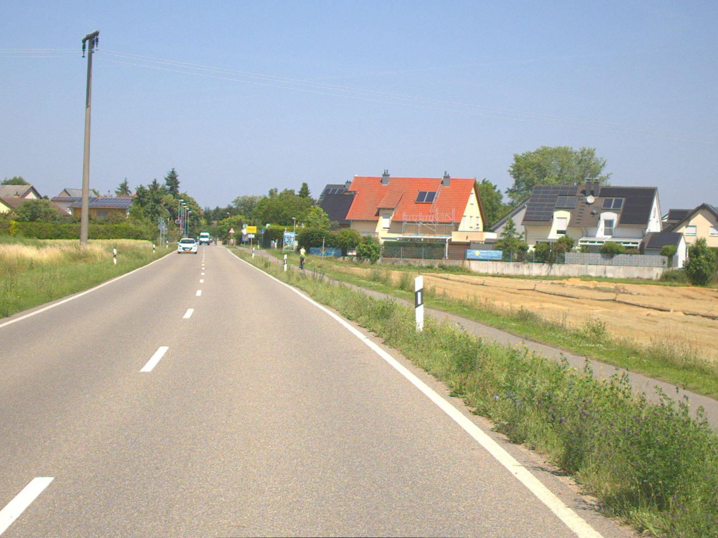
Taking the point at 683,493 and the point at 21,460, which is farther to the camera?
the point at 21,460

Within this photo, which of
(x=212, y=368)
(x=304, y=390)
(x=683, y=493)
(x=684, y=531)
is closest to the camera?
(x=684, y=531)

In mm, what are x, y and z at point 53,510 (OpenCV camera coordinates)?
(-1705, 1339, 8543)

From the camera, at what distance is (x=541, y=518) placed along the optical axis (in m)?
8.56

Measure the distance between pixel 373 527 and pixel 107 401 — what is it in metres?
6.54

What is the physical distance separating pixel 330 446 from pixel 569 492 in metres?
2.40

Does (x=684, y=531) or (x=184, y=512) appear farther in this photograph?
(x=184, y=512)

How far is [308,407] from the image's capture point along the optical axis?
14191mm

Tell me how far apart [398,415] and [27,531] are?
6.02 meters

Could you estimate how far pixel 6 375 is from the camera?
16.7 metres

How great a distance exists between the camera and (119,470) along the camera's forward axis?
33.5ft

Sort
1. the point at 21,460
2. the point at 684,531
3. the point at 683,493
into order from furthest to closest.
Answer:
the point at 21,460 → the point at 683,493 → the point at 684,531

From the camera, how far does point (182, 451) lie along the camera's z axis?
11.2 meters

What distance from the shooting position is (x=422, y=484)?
32.0 ft

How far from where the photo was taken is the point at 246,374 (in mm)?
17499

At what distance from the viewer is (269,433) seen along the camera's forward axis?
12205 millimetres

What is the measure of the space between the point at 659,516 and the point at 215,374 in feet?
32.1

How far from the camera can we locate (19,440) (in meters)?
11.5

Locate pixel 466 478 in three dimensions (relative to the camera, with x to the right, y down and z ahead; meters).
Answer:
(0.69, 1.35, 9.99)

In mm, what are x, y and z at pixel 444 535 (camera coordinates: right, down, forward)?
(446, 1386, 8076)

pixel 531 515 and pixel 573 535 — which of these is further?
pixel 531 515

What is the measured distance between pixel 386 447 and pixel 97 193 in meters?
69.1

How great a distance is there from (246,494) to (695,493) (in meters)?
2.66
